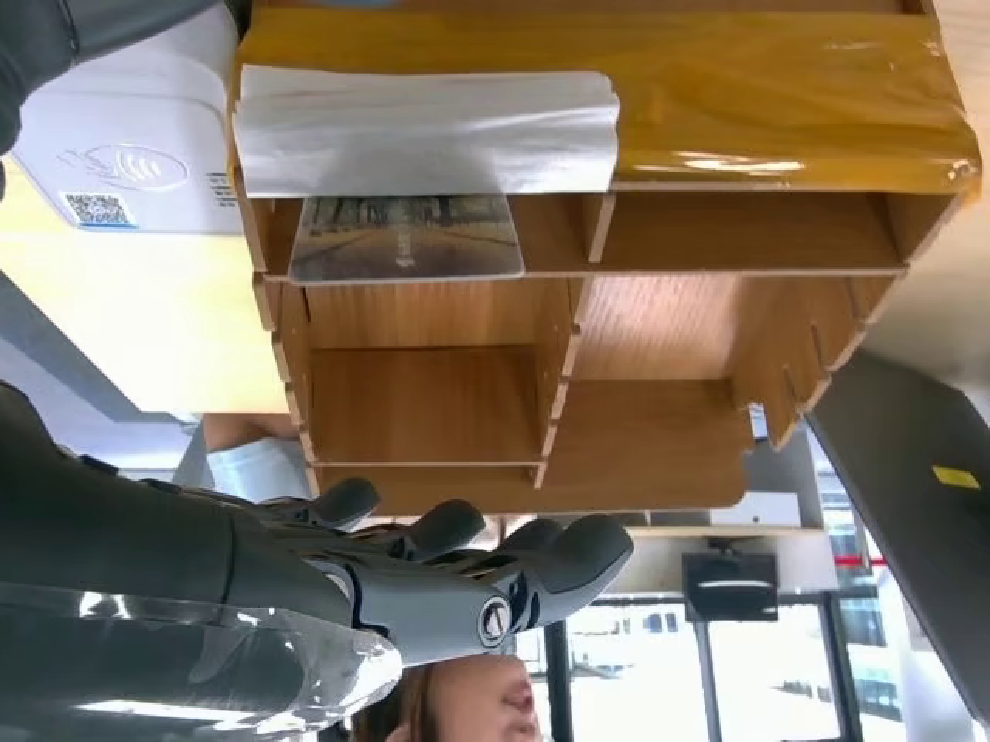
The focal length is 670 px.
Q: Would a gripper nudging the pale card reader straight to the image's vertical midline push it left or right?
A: Right
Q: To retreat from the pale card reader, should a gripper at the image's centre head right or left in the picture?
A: Right
